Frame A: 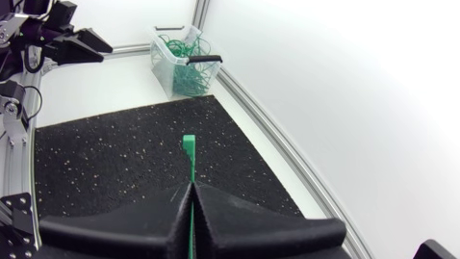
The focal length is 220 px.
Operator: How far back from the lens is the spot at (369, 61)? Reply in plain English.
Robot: The distance between the lens and the spot at (369, 61) is 0.430 m.
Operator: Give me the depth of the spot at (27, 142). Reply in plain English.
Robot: The spot at (27, 142) has a depth from the camera of 0.367 m.
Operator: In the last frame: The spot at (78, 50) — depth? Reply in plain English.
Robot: The range from the camera to the spot at (78, 50) is 0.297 m.
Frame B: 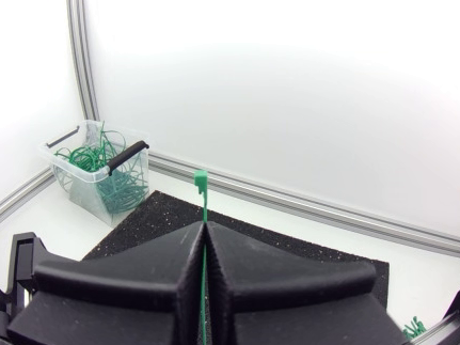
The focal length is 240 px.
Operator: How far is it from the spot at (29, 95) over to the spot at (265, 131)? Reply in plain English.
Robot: The straight-line distance between the spot at (29, 95) and the spot at (265, 131) is 0.682 m.
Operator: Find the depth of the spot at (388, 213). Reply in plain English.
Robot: The spot at (388, 213) sits 0.512 m from the camera.
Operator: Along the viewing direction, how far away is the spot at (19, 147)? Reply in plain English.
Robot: In this image, the depth of the spot at (19, 147) is roughly 0.521 m.
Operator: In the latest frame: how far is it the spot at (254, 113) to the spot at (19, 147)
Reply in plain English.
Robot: The estimated distance from the spot at (19, 147) to the spot at (254, 113) is 0.684 m.
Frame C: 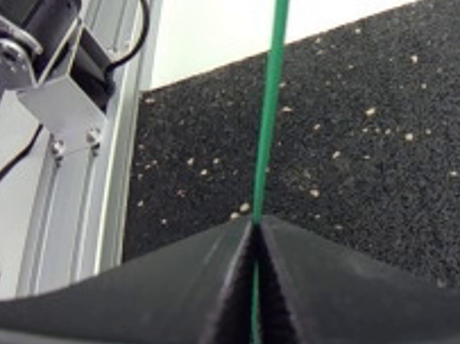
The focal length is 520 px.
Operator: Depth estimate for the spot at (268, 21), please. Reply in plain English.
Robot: The depth of the spot at (268, 21) is 0.457 m.
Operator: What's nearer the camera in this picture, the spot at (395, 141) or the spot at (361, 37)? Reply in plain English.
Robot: Looking at the spot at (395, 141) and the spot at (361, 37), the camera sits closer to the spot at (395, 141).
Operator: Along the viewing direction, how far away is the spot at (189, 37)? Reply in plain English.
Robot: The spot at (189, 37) sits 0.497 m from the camera.
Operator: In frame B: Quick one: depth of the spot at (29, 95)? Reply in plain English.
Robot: The depth at the spot at (29, 95) is 0.507 m.
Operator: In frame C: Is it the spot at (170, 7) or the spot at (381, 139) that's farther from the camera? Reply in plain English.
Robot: From the camera's viewpoint, the farther of the spot at (170, 7) and the spot at (381, 139) is the spot at (170, 7).
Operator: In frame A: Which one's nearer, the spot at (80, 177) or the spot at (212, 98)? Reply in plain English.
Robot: The nearer to the camera, of the spot at (80, 177) and the spot at (212, 98), is the spot at (80, 177).
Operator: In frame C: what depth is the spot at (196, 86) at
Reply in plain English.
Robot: The distance from the camera to the spot at (196, 86) is 0.431 m.
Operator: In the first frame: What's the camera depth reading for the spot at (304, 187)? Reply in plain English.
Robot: The spot at (304, 187) is at a depth of 0.608 m.
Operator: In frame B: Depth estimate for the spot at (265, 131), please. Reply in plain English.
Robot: The distance between the lens and the spot at (265, 131) is 0.550 m.
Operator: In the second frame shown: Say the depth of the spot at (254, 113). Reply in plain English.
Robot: The camera sees the spot at (254, 113) at a depth of 0.538 m.
